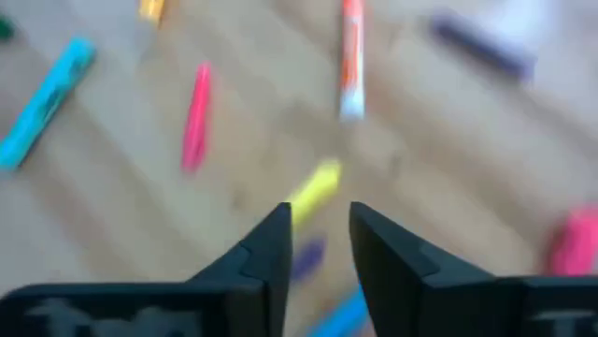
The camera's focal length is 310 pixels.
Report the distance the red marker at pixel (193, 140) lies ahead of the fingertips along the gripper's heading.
13.6cm
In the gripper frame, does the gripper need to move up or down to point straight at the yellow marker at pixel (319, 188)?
Down
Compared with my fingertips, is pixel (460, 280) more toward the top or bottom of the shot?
Bottom
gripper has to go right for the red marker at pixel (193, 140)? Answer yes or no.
No
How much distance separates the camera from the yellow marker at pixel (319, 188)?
22.1cm
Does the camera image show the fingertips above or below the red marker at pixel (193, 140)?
Below
